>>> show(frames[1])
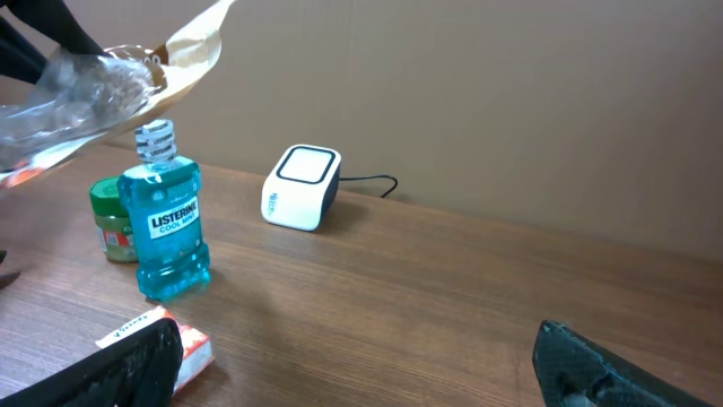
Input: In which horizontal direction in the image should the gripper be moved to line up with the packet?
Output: Left
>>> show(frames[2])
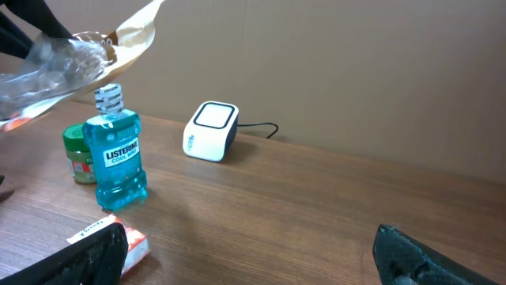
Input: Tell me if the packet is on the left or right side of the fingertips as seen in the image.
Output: Left
